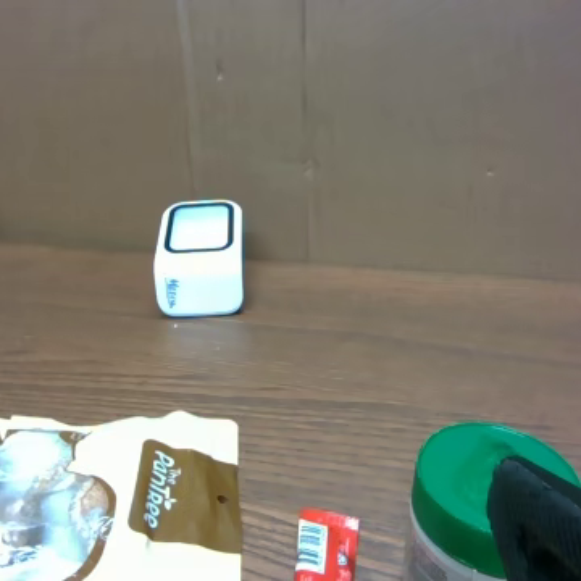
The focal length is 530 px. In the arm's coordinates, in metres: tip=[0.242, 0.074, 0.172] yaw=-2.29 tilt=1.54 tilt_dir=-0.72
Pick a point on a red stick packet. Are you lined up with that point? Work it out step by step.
Red stick packet: at (326, 546)
Spot straight below the gripper: below the image
Gap right in the image ≈ 0.034 m
Gap up in the image ≈ 0.120 m
Image right, in the arm's axes = (cos(yaw), sin(yaw)) = (cos(-2.29), sin(-2.29)) = (-0.659, -0.752)
Image up, in the arm's axes = (-sin(yaw), cos(yaw)) = (0.752, -0.659)
Move = gap right * image right + gap up * image up = 0.034 * (-0.659, -0.752) + 0.120 * (0.752, -0.659) = (0.068, -0.105) m
Goal = tip + move = (0.242, 0.074) + (0.068, -0.105) = (0.310, -0.031) m
Distance to move = sqrt(0.068^2 + (-0.105)^2) = 0.125 m
Lined up (within 0.02 m)? 0.125 >= 0.02, so no
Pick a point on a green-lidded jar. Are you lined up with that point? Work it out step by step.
Green-lidded jar: at (454, 472)
Spot straight below the gripper: below the image
Gap right in the image ≈ 0.081 m
Gap up in the image ≈ 0.087 m
Image right, in the arm's axes = (cos(yaw), sin(yaw)) = (cos(-2.29), sin(-2.29)) = (-0.659, -0.752)
Image up, in the arm's axes = (-sin(yaw), cos(yaw)) = (0.752, -0.659)
Move = gap right * image right + gap up * image up = 0.081 * (-0.659, -0.752) + 0.087 * (0.752, -0.659) = (0.012, -0.118) m
Goal = tip + move = (0.242, 0.074) + (0.012, -0.118) = (0.254, -0.044) m
Distance to move = sqrt(0.012^2 + (-0.118)^2) = 0.119 m
Lined up (within 0.02 m)? 0.119 >= 0.02, so no
